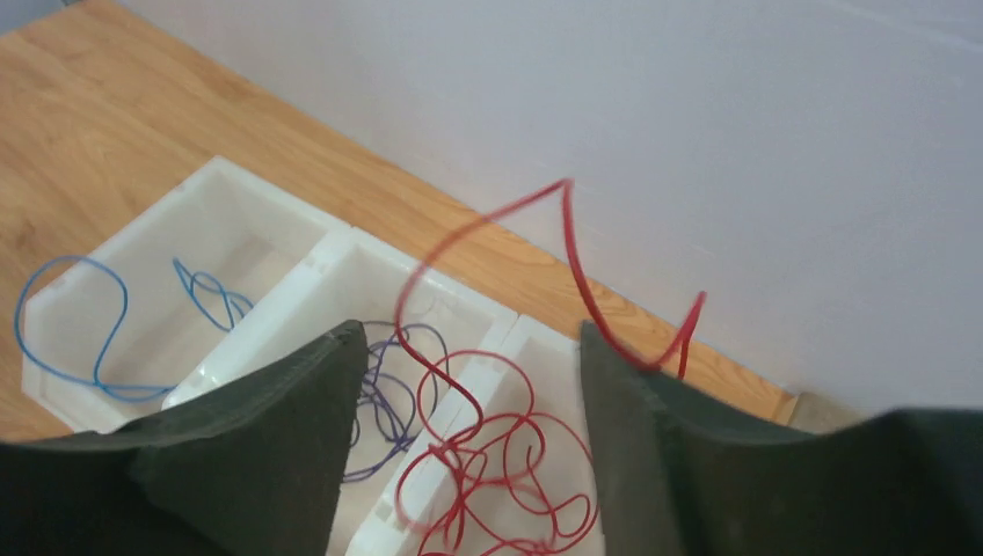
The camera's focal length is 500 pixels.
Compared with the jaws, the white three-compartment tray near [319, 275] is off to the left.
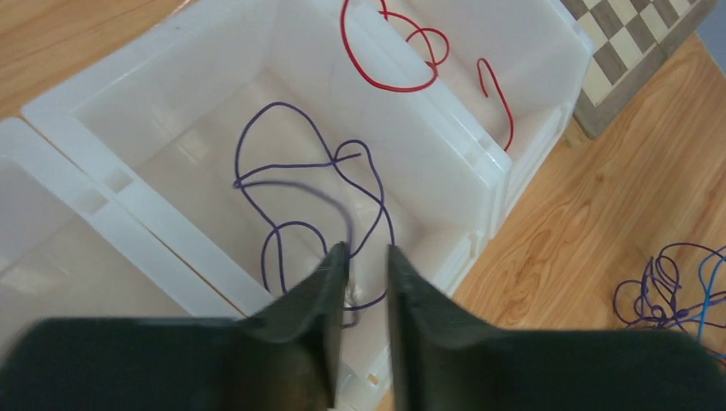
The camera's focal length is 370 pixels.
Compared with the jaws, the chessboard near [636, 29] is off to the right.
